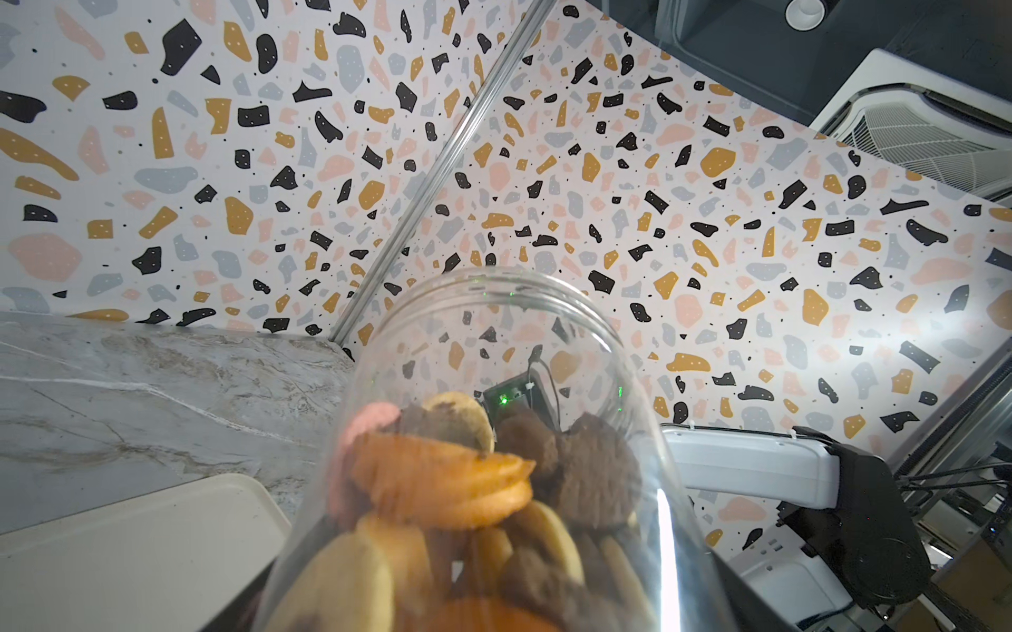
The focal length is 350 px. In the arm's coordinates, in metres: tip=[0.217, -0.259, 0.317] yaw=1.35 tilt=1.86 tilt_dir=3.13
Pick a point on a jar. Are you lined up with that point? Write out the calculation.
Jar: at (497, 507)
Where the gripper would land, going straight down: (500, 530)
Offset right in the image ~ -0.016 m
Offset up in the image ~ -0.033 m (measured in the arm's xy plane; from this camera angle, the point appears above the landing spot)
Image right, in the arm's axes = (cos(yaw), sin(yaw)) = (cos(1.35), sin(1.35)) = (0.219, 0.976)
Image up, in the arm's axes = (-sin(yaw), cos(yaw)) = (-0.976, 0.219)
Move = offset right * image right + offset up * image up = -0.016 * (0.219, 0.976) + (-0.033) * (-0.976, 0.219) = (0.029, -0.023) m
Goal = tip + move = (0.217, -0.259) + (0.029, -0.023) = (0.246, -0.282) m
Distance to move = sqrt(0.029**2 + (-0.023)**2) = 0.037 m
Lined up (within 0.02 m)? 0.037 >= 0.02, so no
